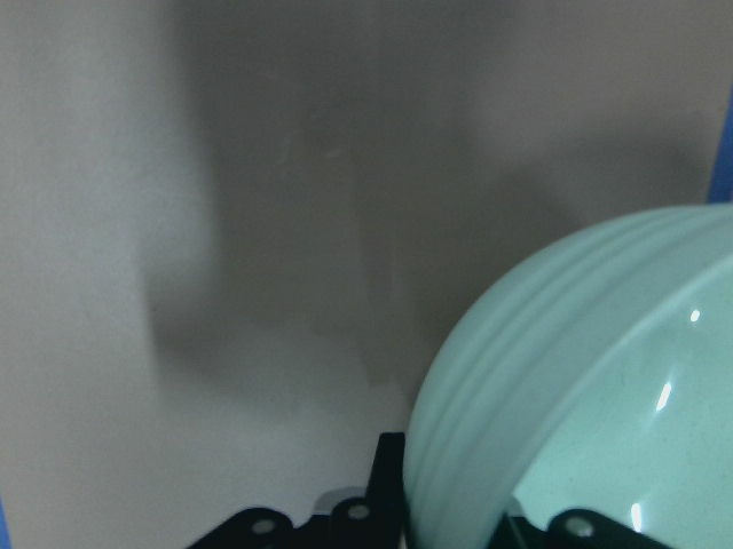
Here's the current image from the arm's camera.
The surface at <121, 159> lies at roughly 14.0 cm from the camera.
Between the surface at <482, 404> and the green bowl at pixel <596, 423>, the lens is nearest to the surface at <482, 404>.
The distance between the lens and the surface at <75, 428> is 16.1 cm.
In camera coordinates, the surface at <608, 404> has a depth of 16.2 cm.
